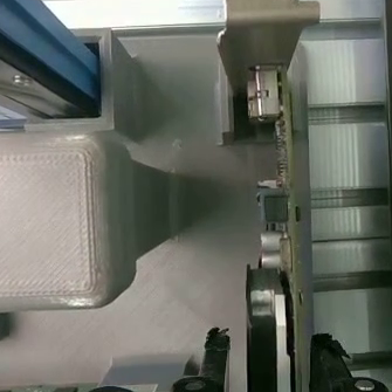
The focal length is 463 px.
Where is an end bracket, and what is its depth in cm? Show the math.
Pixel: (264, 7)
Edge pixels: (224, 25), (318, 22)
Span in the image = sqrt((318 - 224)^2 + (25 - 22)^2) = 94 px
Real span: about 1.9 cm
Depth = focal length * real span / span in the image = 463 * 1.9 / 94 = 9.4 cm
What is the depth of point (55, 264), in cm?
7.0
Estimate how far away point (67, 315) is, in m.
0.21
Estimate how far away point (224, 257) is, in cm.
21.4
